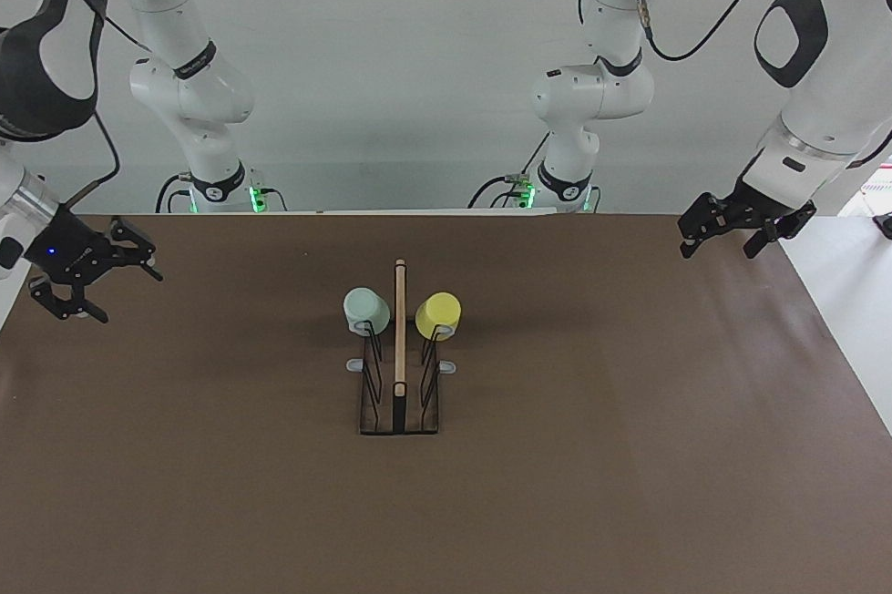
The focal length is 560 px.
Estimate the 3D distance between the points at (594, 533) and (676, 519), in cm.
13.2
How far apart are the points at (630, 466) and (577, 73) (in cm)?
75.5
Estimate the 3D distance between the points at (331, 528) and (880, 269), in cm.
126.7
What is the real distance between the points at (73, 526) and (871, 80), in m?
1.110
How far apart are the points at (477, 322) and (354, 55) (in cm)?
95.5
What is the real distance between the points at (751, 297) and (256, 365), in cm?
99.1
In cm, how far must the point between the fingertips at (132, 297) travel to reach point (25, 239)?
18.6
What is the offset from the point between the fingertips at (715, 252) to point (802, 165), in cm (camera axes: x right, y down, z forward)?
-2.4, -6.5, -19.8
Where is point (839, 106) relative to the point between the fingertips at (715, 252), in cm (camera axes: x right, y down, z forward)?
-1.9, -11.0, -23.9
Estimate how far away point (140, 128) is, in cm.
174.7
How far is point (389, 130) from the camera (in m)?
1.789
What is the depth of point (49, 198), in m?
0.617
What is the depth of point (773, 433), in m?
0.963
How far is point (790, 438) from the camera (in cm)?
95.5
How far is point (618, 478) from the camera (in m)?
0.904
